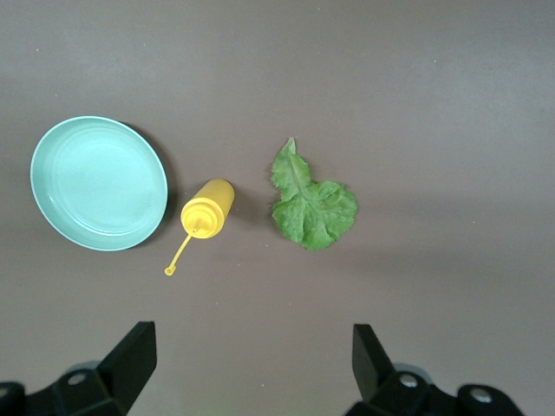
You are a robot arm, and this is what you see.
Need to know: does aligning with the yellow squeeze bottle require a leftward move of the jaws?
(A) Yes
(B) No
A
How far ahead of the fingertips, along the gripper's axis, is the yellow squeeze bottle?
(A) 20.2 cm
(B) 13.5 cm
A
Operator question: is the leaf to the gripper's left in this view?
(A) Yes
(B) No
B
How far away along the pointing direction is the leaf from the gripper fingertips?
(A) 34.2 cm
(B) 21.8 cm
A
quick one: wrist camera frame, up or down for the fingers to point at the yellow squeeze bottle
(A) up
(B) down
A
